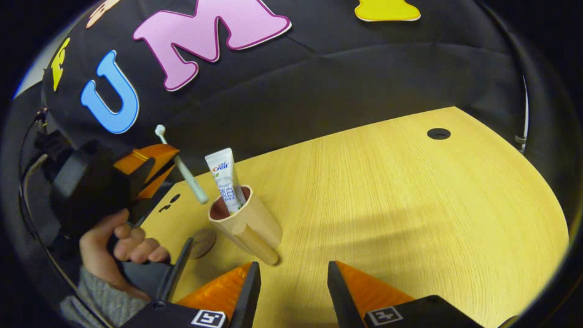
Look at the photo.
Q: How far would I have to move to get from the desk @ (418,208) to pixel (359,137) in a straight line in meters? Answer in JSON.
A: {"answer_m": 0.279}
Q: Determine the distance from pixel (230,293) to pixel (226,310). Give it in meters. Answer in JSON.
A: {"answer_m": 0.018}
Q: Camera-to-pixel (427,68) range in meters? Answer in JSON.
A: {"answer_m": 0.341}
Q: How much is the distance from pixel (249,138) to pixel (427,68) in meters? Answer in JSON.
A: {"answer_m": 0.533}
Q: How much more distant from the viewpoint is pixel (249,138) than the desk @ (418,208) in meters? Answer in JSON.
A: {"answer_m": 0.340}
